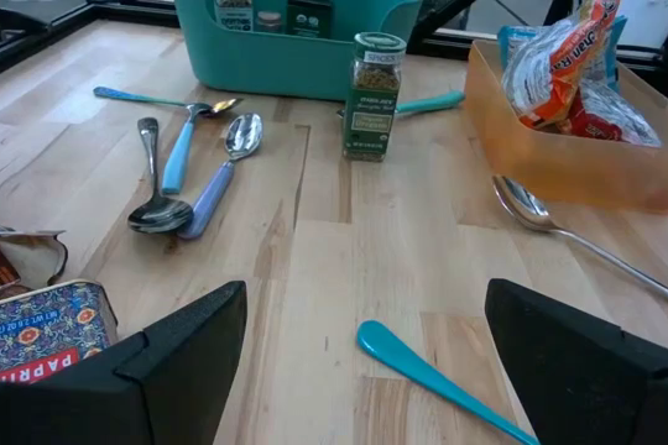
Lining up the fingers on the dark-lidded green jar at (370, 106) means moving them 2.3 cm to the right and 3.4 cm up.
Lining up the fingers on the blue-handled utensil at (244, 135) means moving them 9.4 cm to the left and 0.8 cm up.
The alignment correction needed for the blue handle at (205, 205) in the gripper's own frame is 10.7 cm to the left and 3.4 cm down.
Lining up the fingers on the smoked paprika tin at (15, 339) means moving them 14.6 cm to the left and 4.8 cm down.
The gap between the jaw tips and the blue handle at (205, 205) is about 22.5 cm.
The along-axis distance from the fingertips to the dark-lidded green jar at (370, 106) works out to 27.3 cm.
